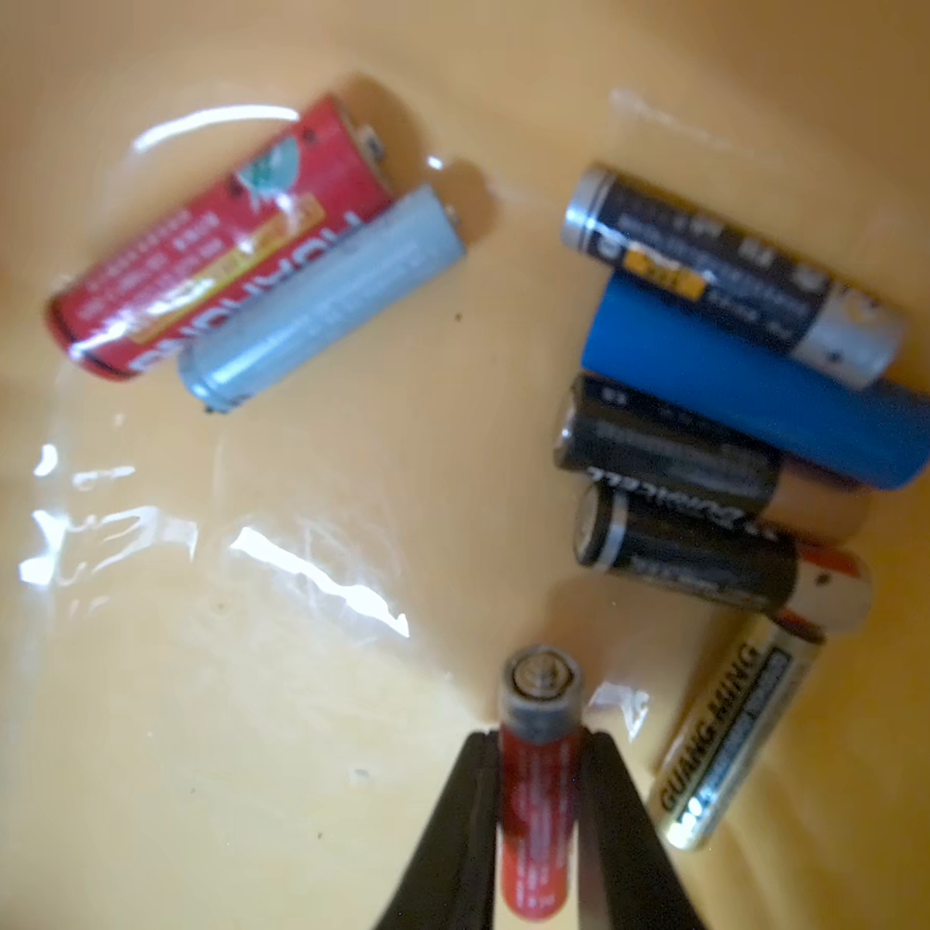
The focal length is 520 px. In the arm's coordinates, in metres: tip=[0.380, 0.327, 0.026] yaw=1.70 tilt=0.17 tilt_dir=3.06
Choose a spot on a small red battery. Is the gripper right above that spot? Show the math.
Small red battery: pixel (536, 812)
Where the gripper would land: (532, 759)
Gap right in the image ≈ 0.001 m
Gap up in the image ≈ -0.002 m
Image right, in the arm's axes = (cos(yaw), sin(yaw)) = (cos(1.70), sin(1.70)) = (-0.129, 0.992)
Image up, in the arm's axes = (-sin(yaw), cos(yaw)) = (-0.992, -0.129)
Move = gap right × image right + gap up × image up = 0.001 × (-0.129, 0.992) + (-0.002) × (-0.992, -0.129) = (0.002, 0.001) m
Target = tip + move = (0.380, 0.327) + (0.002, 0.001) = (0.382, 0.328) m
Length of the move = √(0.002² + 0.001²) = 0.002 m
Lined up (within 0.02 m)? 0.002 < 0.02, so yes
